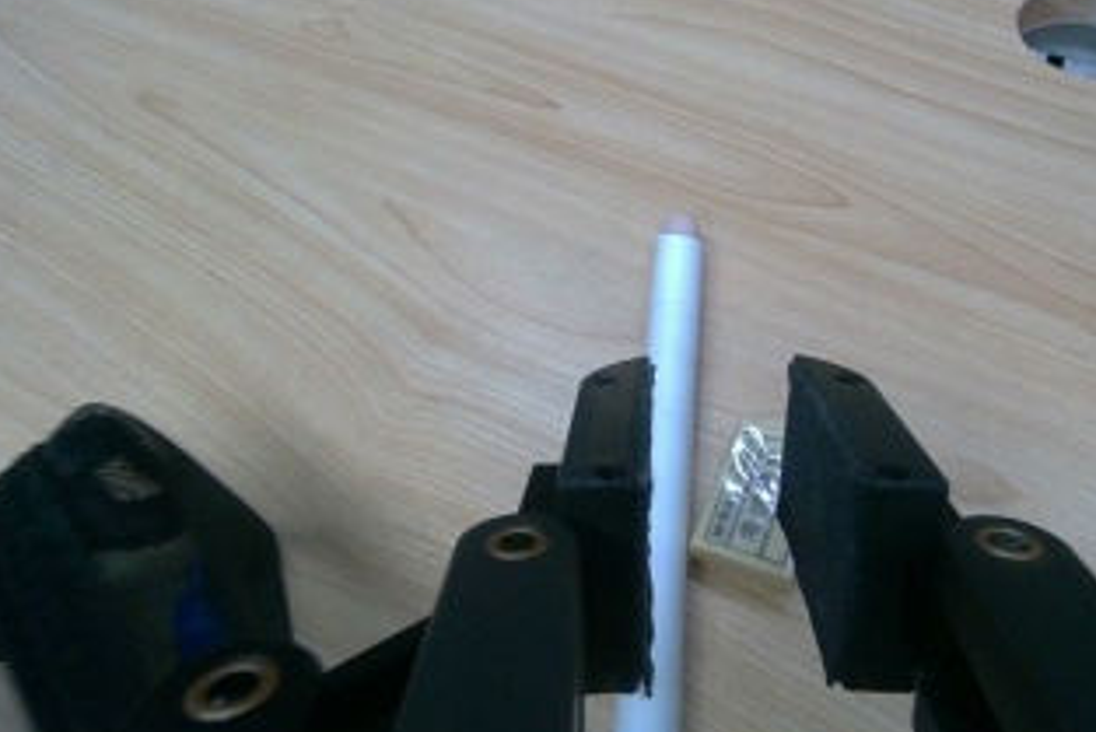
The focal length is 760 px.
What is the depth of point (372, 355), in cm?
20.6
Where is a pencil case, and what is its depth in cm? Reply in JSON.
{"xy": [110, 586], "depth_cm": 11.1}
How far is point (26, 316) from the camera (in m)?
0.23
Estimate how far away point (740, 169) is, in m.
0.23
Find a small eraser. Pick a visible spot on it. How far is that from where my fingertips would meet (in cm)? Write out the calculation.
Where the fingertips would meet: pixel (703, 435), depth ≈ 11.2 cm
Small eraser: pixel (740, 499), depth ≈ 16.3 cm
Ahead = object depth - fingertip depth = 16.3 - 11.2 = 5.1 cm
Right of the fingertips ≈ 1.2 cm
Down from the fingertips ≈ 1.7 cm
Straight-line distance = √(ahead² + right² + down²) = √(5.1² + 1.2² + 1.7²) = 5.5 cm
